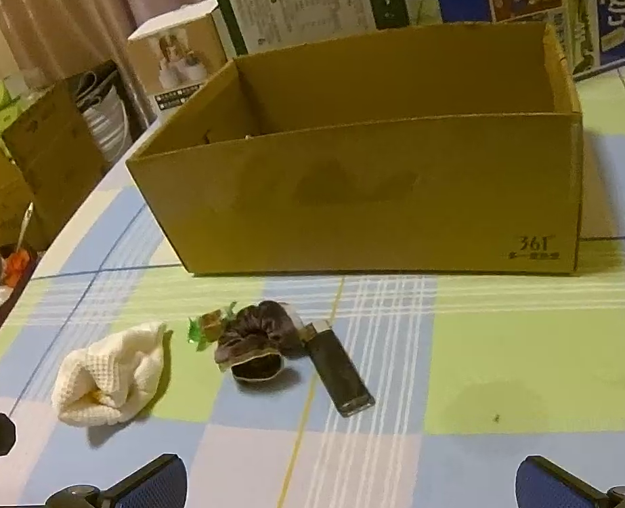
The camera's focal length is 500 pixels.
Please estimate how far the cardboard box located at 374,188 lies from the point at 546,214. 4.6 inches.
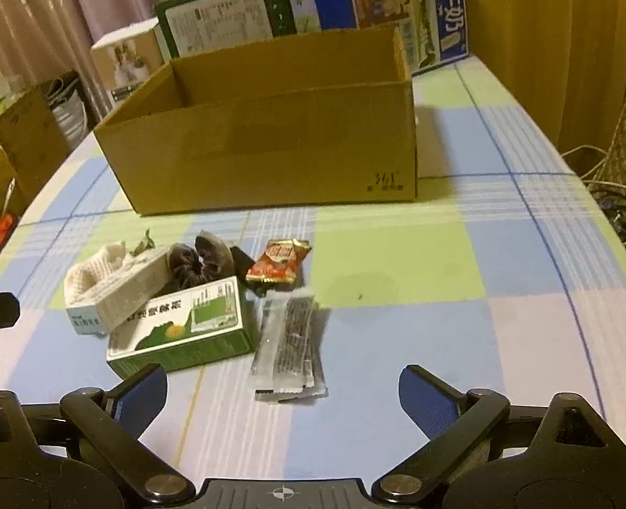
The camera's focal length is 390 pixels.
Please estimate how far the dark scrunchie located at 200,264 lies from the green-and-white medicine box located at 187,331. 3.1 inches.
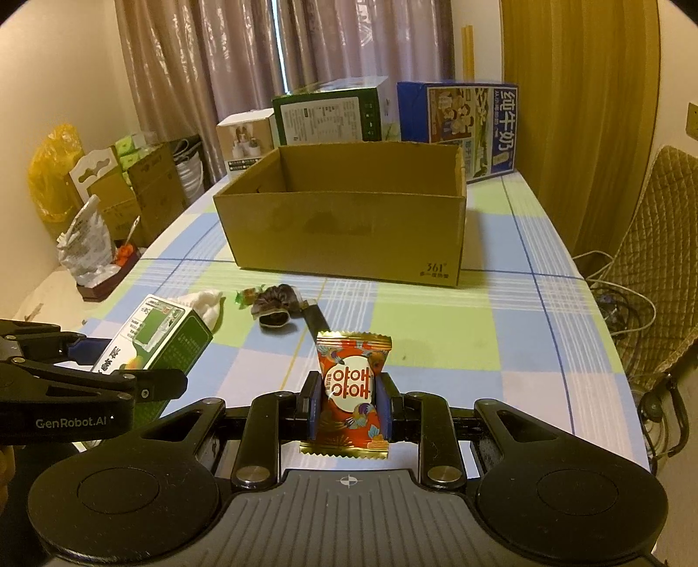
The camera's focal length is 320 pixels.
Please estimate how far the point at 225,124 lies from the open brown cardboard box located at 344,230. 17.6 inches.
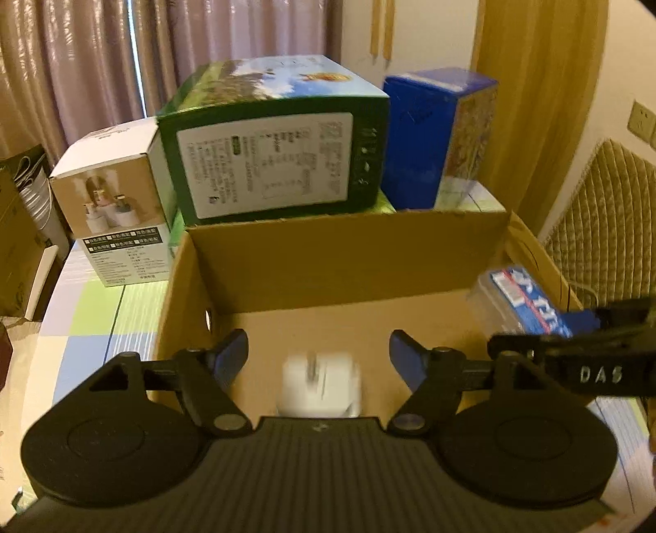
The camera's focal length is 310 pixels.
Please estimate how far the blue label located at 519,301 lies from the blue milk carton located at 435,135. 8.5 inches.
